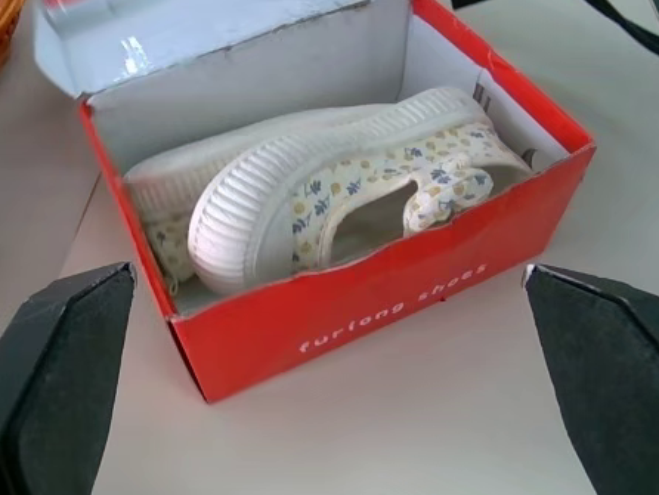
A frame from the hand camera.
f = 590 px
Is the shoes @ (313, 188) at less than 14 cm from the camera?

no

How far off is the spot at (253, 346) from whoever took this picture? A rough figure will do. Answer in a sentence.

The distance between the lens and the spot at (253, 346) is 24 cm.

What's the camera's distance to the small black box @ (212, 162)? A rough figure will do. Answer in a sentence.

I don't see a small black box.

The spot at (55, 302) to the spot at (319, 130), how far? A rough figure will do. Answer in a sentence.

The direct distance between the spot at (55, 302) and the spot at (319, 130) works out to 20 cm.

